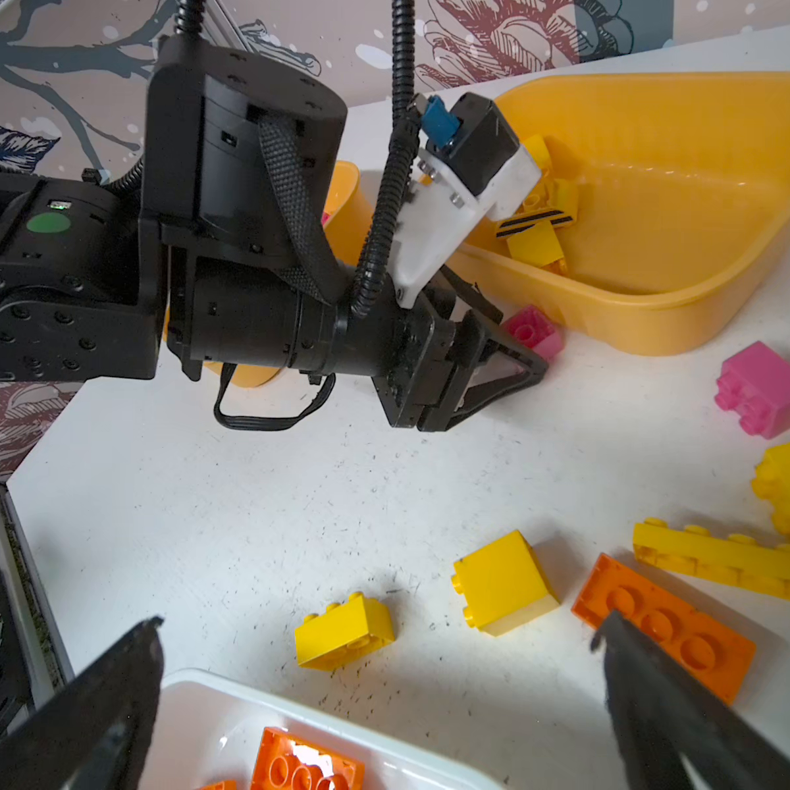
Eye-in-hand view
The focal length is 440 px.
<question>Is it accurate to tell a viewer of this photo that the small yellow plastic cube brick @ (501,582) sits on the left side of the orange plastic brick @ (712,651)?</question>
<answer>Yes.</answer>
<question>If a pointer landed on the orange plastic brick @ (712,651) when it was meant for the small yellow plastic cube brick @ (501,582), which direction would correct it, right or left?</question>
<answer>Left.</answer>
